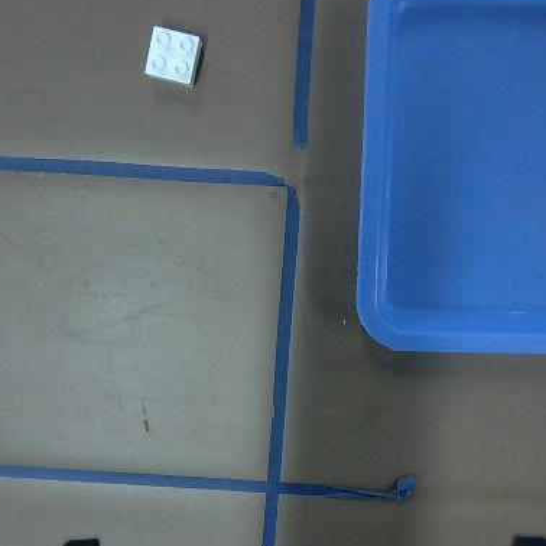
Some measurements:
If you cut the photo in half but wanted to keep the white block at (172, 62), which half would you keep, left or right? left
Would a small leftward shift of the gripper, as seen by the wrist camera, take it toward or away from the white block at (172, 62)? toward
